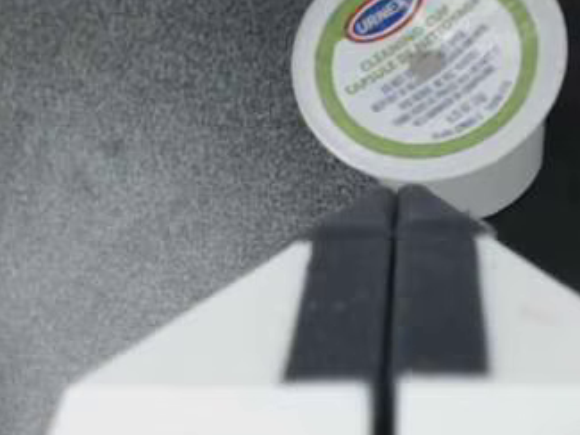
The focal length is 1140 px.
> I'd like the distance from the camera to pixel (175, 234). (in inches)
9.5 inches
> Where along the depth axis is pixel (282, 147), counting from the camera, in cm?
24.4 centimetres
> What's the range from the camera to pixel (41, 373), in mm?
237 millimetres
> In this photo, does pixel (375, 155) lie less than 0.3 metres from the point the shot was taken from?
Yes
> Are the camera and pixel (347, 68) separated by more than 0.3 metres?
No
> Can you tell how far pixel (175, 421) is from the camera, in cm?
7.2 centimetres
